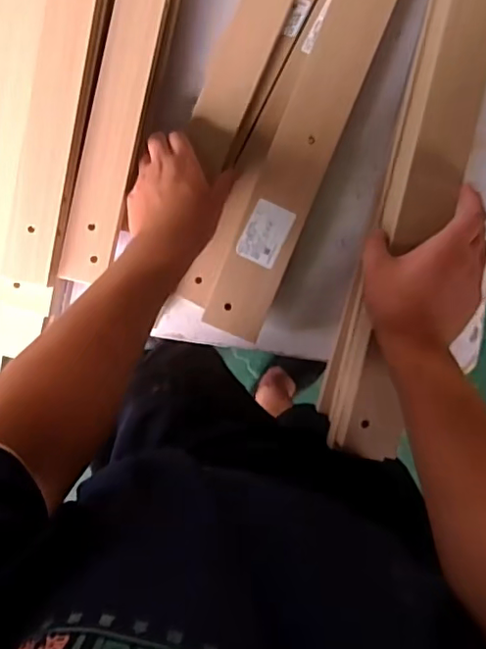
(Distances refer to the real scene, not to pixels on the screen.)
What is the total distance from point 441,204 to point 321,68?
0.589 feet

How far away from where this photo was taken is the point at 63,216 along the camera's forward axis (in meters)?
0.509

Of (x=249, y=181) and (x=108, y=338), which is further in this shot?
(x=249, y=181)

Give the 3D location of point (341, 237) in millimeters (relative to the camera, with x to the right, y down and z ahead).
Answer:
(98, -94, 590)

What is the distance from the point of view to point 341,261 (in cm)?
59.2

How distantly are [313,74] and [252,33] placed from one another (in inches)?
2.83

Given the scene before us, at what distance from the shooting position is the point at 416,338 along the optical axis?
1.489 feet

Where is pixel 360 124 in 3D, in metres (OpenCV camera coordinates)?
(0.118, -0.211, 0.578)

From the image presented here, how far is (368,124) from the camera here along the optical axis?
57.6cm

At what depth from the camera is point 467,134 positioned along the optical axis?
495 mm

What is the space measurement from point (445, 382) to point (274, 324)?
20.7 centimetres

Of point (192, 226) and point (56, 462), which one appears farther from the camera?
point (192, 226)

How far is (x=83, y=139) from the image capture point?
0.508 m

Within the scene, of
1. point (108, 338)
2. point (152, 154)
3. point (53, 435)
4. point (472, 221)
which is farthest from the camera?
point (152, 154)

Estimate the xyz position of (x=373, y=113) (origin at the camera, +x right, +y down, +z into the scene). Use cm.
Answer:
(13.2, -22.1, 57.4)

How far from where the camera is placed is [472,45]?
1.555 feet

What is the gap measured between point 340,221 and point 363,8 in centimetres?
20.8

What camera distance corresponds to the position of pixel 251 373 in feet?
4.289

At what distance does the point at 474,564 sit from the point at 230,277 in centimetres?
30.0

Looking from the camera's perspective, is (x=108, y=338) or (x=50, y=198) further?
(x=50, y=198)

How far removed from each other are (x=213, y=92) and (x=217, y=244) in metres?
0.152

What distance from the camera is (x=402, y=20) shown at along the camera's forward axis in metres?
0.556

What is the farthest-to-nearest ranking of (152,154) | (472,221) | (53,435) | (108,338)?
1. (152,154)
2. (472,221)
3. (108,338)
4. (53,435)
